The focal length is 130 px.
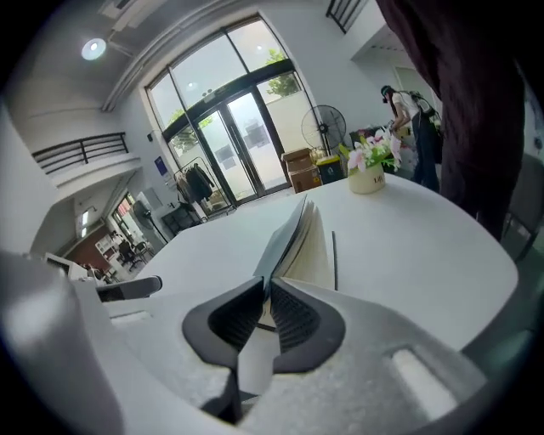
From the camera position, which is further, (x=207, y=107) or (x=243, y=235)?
(x=207, y=107)

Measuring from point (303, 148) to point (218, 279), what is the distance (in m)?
2.44

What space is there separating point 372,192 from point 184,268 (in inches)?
25.18

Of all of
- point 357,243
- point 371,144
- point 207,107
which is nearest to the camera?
point 357,243

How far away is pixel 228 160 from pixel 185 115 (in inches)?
59.82

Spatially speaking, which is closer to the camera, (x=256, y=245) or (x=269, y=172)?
(x=256, y=245)

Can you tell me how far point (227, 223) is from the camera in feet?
1.85

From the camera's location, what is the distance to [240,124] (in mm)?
2377

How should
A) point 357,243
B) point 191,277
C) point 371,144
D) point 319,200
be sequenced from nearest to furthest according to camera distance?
1. point 357,243
2. point 371,144
3. point 191,277
4. point 319,200

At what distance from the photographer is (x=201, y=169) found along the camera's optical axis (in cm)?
255.7

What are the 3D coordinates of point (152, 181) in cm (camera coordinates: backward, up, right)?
(-274.1, 89.7, -314.9)

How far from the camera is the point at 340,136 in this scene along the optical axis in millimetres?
2015

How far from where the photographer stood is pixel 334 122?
6.330 ft

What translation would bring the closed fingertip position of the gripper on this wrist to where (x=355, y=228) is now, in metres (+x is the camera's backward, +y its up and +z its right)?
(-0.139, 0.023, 0.195)

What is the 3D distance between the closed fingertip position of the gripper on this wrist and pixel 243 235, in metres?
0.32

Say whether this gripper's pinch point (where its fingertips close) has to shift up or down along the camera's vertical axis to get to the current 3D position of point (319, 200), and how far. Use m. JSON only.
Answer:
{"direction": "up", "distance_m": 0.098}

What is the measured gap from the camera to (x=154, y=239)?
10.373 ft

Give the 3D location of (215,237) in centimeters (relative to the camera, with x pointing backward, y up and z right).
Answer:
(-48.3, -9.1, -20.9)

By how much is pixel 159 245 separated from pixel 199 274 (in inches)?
173.81

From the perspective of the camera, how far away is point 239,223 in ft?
1.66

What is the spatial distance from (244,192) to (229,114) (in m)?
1.81

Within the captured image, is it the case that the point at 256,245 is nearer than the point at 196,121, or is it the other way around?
the point at 256,245

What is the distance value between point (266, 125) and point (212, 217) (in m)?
2.56

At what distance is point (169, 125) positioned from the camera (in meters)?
2.31

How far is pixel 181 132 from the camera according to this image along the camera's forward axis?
2444 millimetres

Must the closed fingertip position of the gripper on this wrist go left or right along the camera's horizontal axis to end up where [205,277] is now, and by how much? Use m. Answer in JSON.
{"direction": "left", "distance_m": 0.159}

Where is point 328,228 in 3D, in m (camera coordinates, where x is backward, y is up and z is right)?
(-0.281, -0.034, 0.139)
